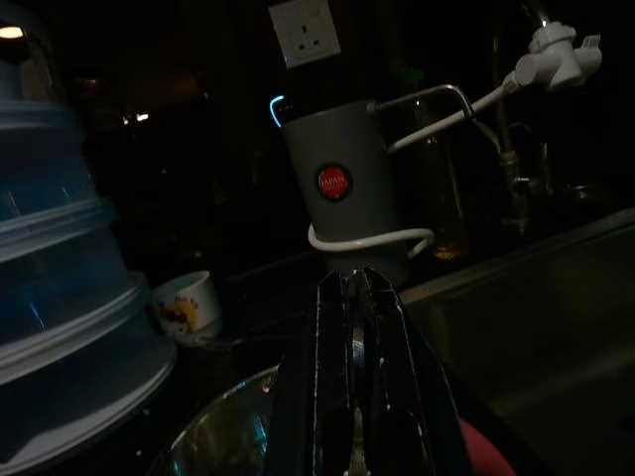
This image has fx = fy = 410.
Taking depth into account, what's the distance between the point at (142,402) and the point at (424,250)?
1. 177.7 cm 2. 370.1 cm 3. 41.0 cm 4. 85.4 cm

3

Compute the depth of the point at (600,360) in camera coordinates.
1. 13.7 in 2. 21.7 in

2

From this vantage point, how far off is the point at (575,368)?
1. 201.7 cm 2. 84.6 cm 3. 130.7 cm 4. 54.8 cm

4

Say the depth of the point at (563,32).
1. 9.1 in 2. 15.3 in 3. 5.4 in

2

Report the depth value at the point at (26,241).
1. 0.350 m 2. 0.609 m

1

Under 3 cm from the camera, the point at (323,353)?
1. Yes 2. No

2

